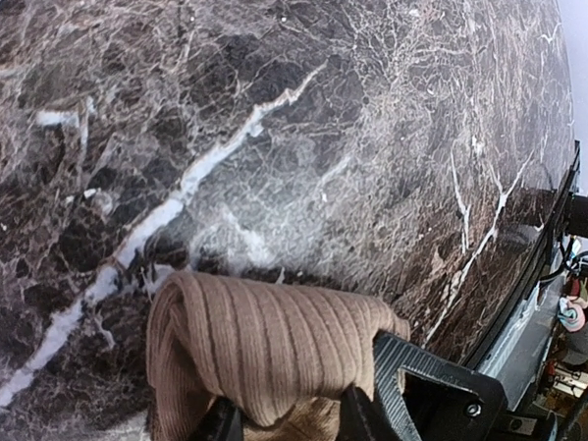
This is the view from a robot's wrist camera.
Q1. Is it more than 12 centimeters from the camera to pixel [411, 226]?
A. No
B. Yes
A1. B

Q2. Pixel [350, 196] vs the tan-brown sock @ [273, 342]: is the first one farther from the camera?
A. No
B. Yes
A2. B

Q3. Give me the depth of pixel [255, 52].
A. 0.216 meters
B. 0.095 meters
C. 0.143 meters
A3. B

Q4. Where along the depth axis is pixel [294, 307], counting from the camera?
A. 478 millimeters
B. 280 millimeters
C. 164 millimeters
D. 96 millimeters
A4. D

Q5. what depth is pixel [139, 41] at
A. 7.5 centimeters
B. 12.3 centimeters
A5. A

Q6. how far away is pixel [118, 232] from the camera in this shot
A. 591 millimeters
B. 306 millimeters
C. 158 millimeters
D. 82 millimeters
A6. D

